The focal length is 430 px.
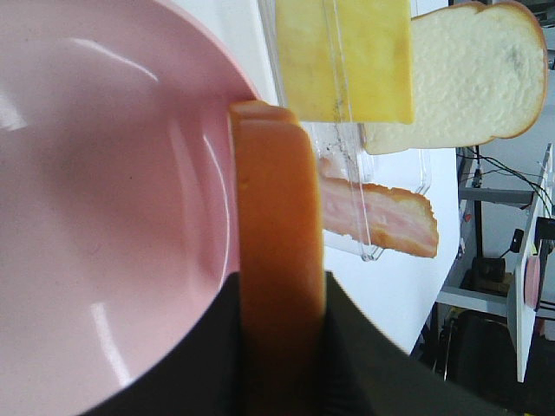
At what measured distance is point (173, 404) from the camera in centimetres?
6.2

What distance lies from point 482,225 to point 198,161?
4.16m

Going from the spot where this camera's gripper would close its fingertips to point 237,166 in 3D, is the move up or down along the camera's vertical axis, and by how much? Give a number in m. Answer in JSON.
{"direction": "up", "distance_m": 0.037}

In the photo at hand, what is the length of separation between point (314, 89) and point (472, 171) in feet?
11.75

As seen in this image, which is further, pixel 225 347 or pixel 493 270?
pixel 493 270

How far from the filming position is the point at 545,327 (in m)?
2.75

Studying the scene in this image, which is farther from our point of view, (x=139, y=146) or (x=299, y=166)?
(x=139, y=146)

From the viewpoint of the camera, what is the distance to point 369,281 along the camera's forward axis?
1.379 feet

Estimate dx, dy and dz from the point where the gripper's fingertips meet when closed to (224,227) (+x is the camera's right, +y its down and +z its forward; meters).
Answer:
(-0.028, -0.011, 0.111)

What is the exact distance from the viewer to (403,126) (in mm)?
345

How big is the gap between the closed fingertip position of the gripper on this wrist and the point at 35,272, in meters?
0.09

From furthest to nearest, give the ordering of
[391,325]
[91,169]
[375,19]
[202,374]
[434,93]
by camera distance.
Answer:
[391,325], [434,93], [375,19], [91,169], [202,374]

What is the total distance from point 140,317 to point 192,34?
0.414ft

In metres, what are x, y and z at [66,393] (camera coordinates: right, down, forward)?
(-0.082, 0.080, 0.169)

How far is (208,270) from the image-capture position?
227mm

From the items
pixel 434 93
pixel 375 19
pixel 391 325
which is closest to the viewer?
pixel 375 19

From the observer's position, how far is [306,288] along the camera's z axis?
89 millimetres

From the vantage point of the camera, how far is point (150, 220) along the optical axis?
0.20 metres

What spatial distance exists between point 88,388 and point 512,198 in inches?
118.02

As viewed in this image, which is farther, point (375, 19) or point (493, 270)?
point (493, 270)

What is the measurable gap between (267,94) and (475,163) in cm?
357.6

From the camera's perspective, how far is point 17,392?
15.4 centimetres

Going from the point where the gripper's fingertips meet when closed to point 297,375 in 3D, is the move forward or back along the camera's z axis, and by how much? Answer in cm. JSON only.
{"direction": "back", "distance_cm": 3.3}

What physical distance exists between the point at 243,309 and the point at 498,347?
2528 mm

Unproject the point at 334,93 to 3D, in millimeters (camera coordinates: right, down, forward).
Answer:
(34, -56, 249)

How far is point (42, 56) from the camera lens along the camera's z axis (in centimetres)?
15.2

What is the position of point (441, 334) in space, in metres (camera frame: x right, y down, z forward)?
(1.035, 0.911, 2.693)
